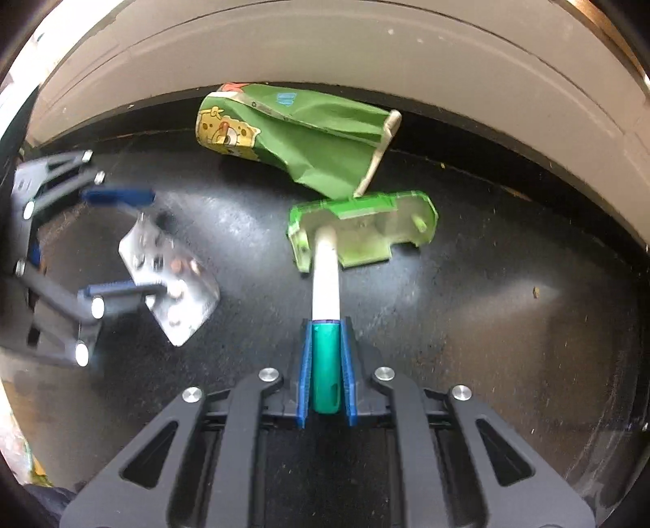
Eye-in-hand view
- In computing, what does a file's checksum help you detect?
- Corruption or changes in the data
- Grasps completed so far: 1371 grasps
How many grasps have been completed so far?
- 1371 grasps
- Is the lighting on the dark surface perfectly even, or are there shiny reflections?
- There are shiny reflections on the dark surface.
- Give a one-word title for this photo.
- Gripping
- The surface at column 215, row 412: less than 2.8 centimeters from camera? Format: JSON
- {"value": false}
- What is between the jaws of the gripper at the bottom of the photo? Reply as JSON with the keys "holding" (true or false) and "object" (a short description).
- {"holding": true, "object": "tool with a green and white handle and a translucent green head"}
